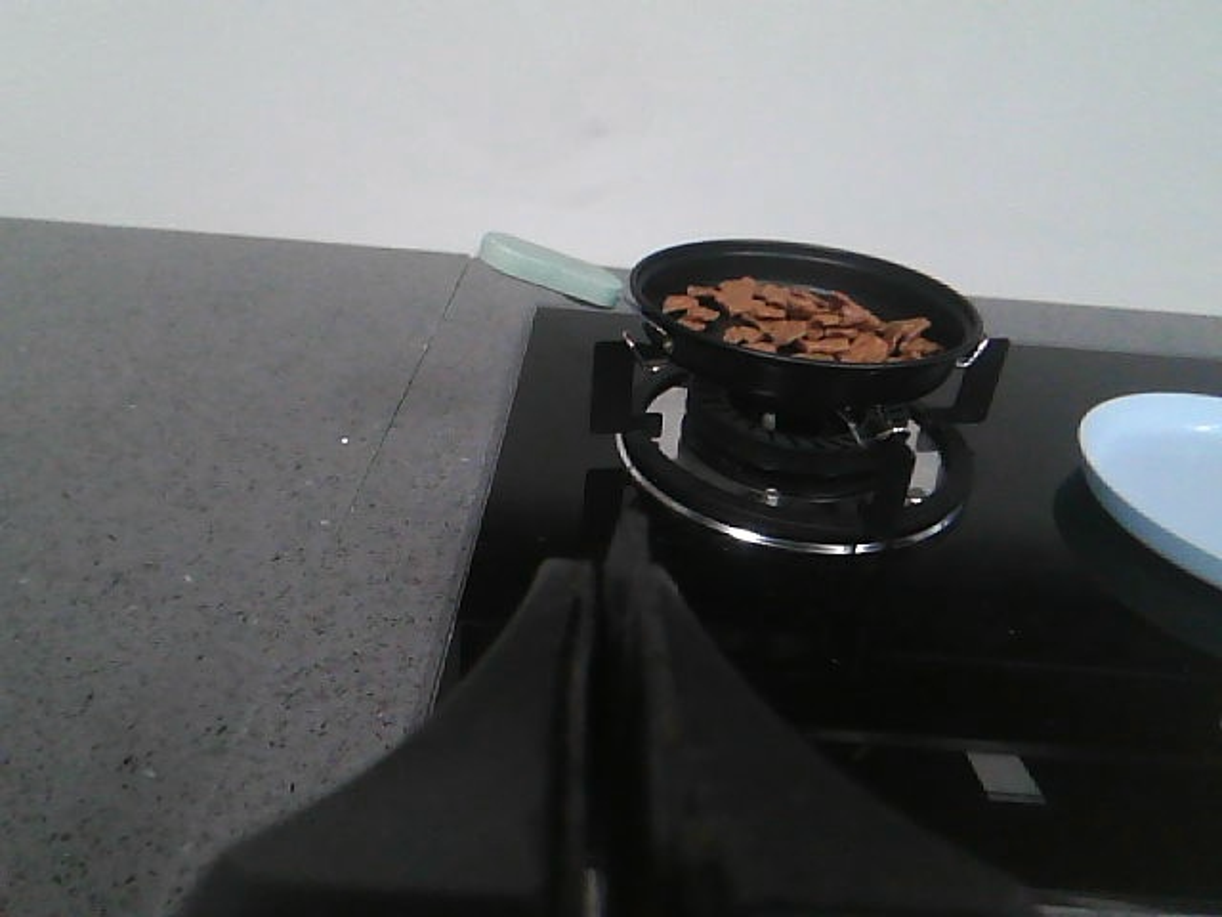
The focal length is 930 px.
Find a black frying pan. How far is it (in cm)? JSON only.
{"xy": [892, 291], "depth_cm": 49.7}
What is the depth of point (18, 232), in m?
0.686
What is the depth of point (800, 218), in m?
0.703
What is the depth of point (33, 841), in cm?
27.0
